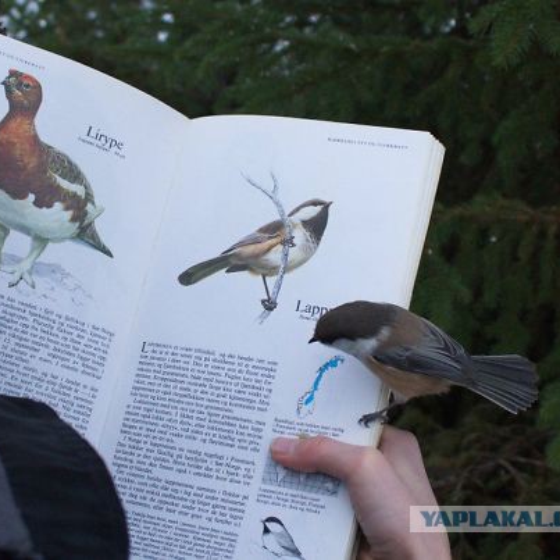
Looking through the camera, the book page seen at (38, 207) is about 30.8 inches away.
